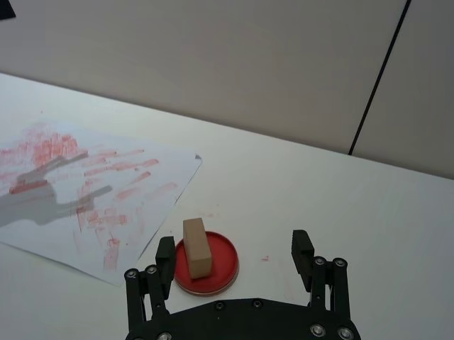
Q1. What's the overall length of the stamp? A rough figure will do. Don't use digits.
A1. Five centimetres.

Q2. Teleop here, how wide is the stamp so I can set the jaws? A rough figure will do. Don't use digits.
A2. Two centimetres.

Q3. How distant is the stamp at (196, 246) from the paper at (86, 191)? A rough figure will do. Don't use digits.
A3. Nineteen centimetres.

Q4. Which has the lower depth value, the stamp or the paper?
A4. The stamp.

